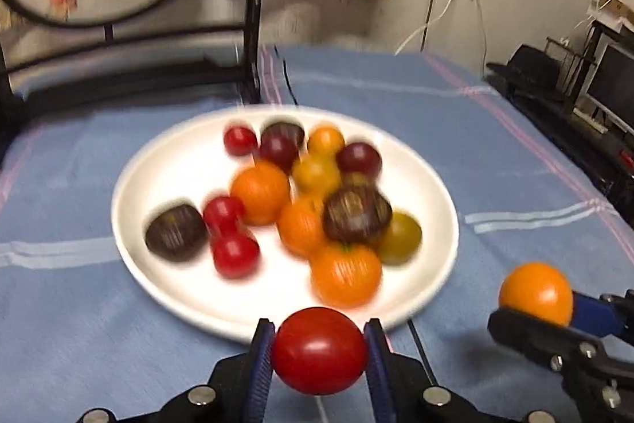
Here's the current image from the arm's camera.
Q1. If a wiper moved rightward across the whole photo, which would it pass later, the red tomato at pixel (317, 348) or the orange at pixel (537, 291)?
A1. The orange

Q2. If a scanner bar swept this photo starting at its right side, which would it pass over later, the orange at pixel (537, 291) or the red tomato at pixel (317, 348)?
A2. The red tomato

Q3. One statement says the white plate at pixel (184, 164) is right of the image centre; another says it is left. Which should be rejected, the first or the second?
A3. The first

